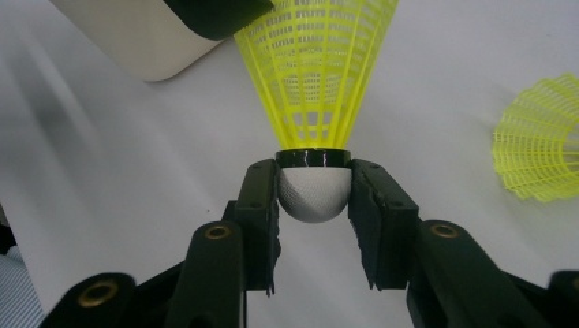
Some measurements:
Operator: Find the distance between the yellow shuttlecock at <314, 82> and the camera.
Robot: 3.3 in
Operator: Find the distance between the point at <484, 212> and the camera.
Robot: 6.8 in
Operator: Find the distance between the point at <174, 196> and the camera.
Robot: 8.1 in
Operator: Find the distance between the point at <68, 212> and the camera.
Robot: 8.3 in
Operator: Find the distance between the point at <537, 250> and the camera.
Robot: 6.4 in
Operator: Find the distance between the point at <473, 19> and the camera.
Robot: 9.0 in
